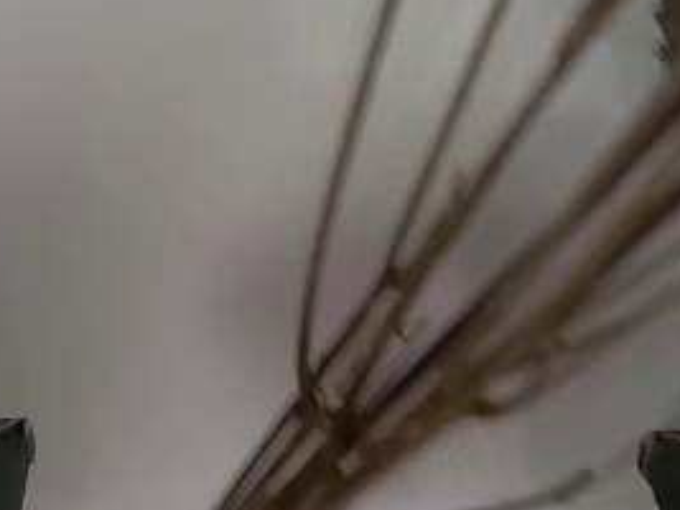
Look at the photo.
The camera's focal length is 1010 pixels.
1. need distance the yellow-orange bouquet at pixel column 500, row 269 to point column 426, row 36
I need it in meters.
Approx. 0.028 m.
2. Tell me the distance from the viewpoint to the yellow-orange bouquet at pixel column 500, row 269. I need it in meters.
Approx. 0.116 m.
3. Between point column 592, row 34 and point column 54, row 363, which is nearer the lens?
Point column 592, row 34.
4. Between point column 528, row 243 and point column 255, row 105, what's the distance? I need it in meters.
Approx. 0.038 m.
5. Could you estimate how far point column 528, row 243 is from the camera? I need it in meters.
Approx. 0.115 m.
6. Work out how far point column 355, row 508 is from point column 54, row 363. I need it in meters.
Approx. 0.047 m.
